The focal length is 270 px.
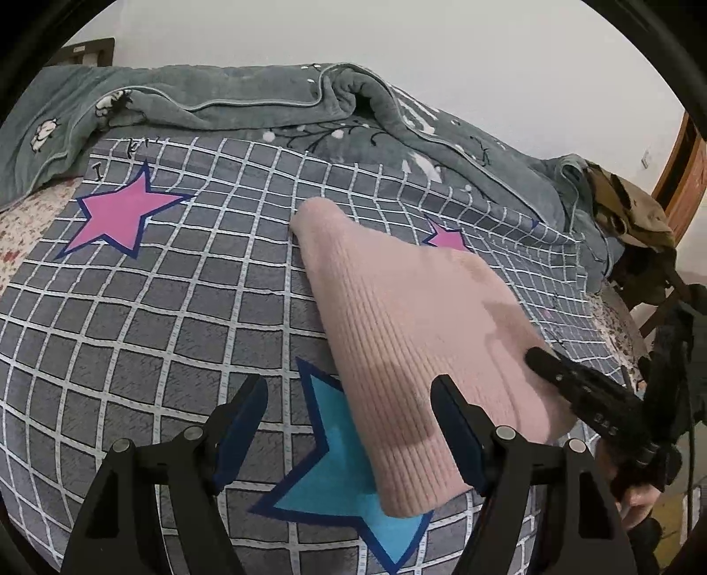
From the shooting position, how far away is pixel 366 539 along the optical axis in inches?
4.83

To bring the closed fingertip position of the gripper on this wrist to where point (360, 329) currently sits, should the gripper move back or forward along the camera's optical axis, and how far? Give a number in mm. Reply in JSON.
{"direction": "forward", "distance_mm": 36}

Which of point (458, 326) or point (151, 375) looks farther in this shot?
point (458, 326)

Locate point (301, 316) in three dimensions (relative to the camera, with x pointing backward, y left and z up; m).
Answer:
(-0.219, 0.039, -0.008)

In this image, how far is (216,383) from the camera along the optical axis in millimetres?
158

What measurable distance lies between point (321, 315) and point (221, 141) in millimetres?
309

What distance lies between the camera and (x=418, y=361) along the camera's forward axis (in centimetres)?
14.9

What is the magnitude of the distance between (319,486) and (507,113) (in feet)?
3.361

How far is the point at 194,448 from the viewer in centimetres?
6.4

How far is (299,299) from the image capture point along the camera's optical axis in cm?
23.2

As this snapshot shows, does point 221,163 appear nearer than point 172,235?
No

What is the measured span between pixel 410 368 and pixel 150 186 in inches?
14.61

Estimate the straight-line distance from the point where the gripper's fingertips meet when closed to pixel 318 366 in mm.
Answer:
67

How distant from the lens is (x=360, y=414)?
0.470 ft

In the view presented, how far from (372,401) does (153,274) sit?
208 mm

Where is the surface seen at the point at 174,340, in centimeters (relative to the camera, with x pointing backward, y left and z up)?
(-16.4, 12.4, -2.3)

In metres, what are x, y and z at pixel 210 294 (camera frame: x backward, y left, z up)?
(-0.204, 0.114, 0.011)

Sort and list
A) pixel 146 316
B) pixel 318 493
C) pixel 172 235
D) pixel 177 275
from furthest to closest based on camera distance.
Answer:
1. pixel 172 235
2. pixel 177 275
3. pixel 146 316
4. pixel 318 493

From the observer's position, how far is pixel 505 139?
67.0cm

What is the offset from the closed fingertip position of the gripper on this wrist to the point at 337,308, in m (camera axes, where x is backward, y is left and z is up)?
(-0.055, 0.008, 0.034)

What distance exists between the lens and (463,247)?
40.7 centimetres

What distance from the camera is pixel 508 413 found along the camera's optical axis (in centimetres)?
14.2

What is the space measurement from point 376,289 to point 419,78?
777mm

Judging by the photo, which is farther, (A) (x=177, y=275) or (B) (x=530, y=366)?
(A) (x=177, y=275)

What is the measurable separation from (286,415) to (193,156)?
351 mm

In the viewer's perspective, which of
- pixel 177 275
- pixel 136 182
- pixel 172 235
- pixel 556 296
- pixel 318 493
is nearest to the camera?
pixel 318 493

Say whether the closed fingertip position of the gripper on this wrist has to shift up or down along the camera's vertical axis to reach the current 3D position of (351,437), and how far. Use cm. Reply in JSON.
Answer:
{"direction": "down", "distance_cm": 4.9}
